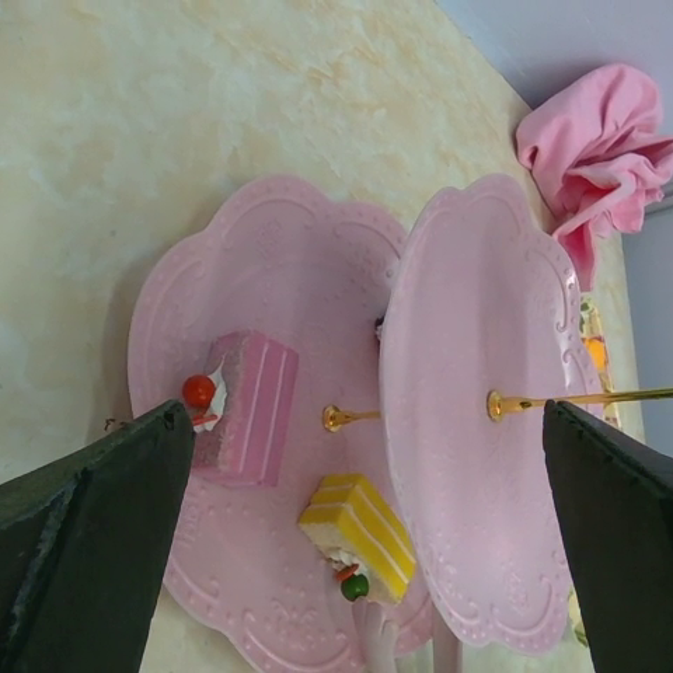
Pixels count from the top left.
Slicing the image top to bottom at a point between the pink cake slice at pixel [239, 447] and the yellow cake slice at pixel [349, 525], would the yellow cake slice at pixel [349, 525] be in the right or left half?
Right
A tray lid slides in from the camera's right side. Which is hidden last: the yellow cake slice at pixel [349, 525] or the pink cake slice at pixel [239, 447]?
The pink cake slice
